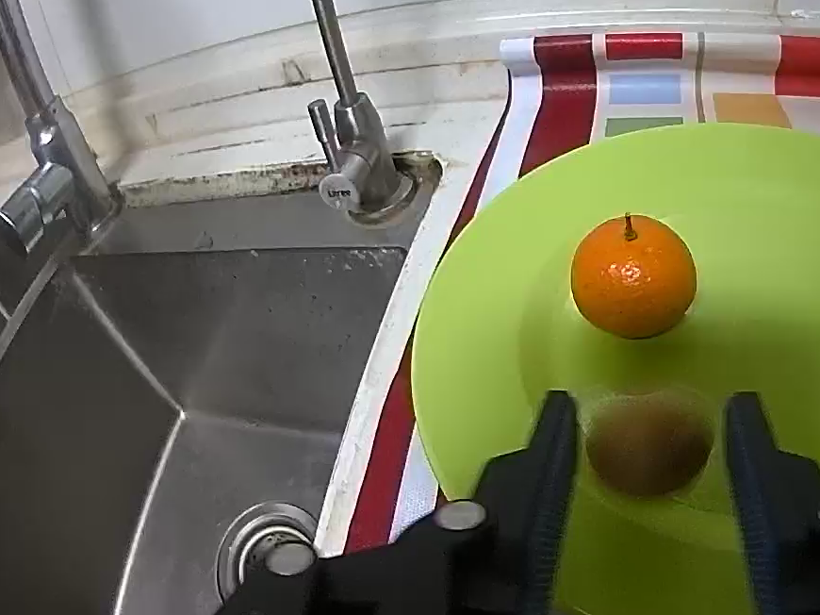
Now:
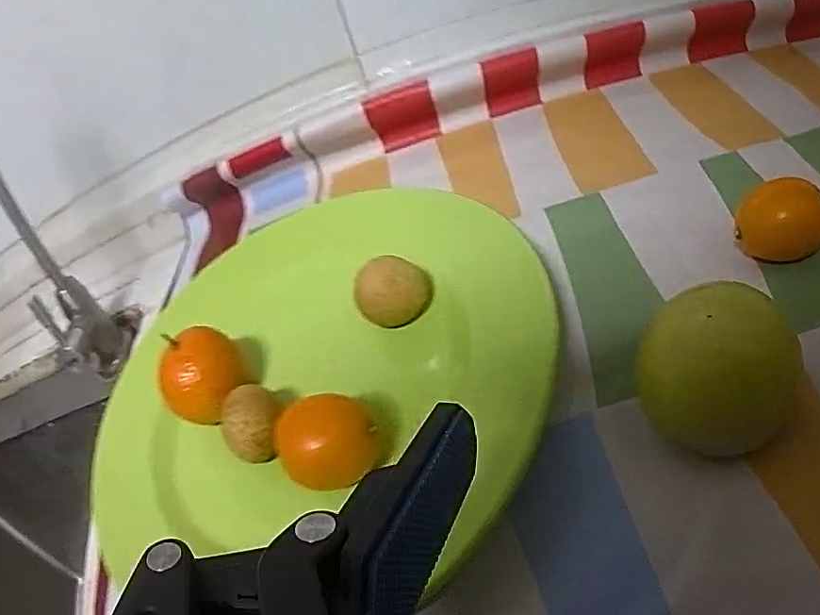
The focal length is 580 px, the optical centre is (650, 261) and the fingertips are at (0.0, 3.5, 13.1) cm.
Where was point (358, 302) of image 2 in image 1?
out of view
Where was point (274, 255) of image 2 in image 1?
[709, 163]
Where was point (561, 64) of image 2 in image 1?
out of view
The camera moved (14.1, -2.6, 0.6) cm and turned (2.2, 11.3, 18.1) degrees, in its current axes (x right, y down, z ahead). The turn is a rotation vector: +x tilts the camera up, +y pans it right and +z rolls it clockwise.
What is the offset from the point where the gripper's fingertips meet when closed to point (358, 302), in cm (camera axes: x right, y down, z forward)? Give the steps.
In image 1: out of view, so can't triangulate
Depth by eye ≈ 20.2 cm
Right of the camera ≈ -11.2 cm
Down from the camera ≈ 1.6 cm
From the fingertips = (right, down, depth) − fingertips = (-11.2, 1.6, 20.2) − (0.0, 3.5, 13.1) = (-11.2, -1.9, 7.1) cm
Between the fingers? no
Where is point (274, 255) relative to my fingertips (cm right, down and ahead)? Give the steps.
In image 1: (709, 163)
Lens distortion: too large to triangulate
Depth by eye ≈ 24.4 cm
Right of the camera ≈ -18.7 cm
Down from the camera ≈ -0.3 cm
From the fingertips = (right, down, depth) − fingertips = (-18.7, -0.3, 24.4) − (0.0, 3.5, 13.1) = (-18.7, -3.8, 11.3) cm
Between the fingers? no
